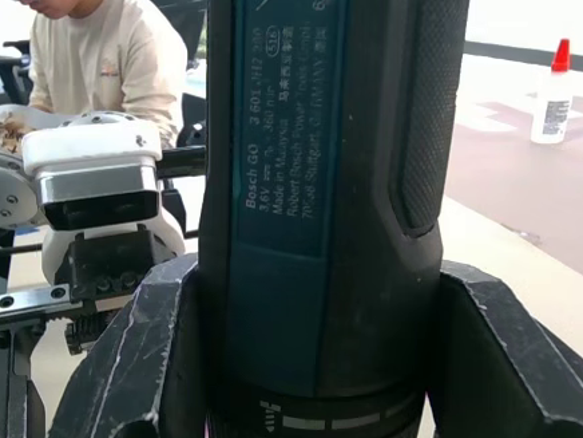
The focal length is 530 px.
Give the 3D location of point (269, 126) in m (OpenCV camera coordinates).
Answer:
(-0.003, -0.012, 0.065)

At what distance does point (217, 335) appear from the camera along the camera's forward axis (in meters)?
0.079

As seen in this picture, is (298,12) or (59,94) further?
(59,94)

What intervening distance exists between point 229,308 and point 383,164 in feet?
0.099

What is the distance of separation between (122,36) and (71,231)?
0.928m

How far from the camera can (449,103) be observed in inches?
2.67

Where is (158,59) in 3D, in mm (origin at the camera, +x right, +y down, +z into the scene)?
(-260, -313, 1011)

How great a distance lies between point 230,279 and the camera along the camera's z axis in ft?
0.242

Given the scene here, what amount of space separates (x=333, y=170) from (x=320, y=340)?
0.077ft

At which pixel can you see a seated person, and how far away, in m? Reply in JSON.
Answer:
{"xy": [94, 40], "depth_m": 1.034}

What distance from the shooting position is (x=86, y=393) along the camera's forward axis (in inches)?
2.37

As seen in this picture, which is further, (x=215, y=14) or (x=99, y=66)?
(x=99, y=66)

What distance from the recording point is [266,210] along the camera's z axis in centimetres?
6.8

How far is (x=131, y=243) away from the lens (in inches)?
8.17

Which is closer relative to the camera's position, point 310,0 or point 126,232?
point 310,0

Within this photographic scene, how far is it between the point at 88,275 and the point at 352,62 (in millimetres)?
167

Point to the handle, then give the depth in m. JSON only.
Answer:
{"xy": [328, 161], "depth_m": 0.064}

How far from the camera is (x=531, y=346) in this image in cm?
6.4

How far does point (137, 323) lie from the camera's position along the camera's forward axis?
2.69 inches
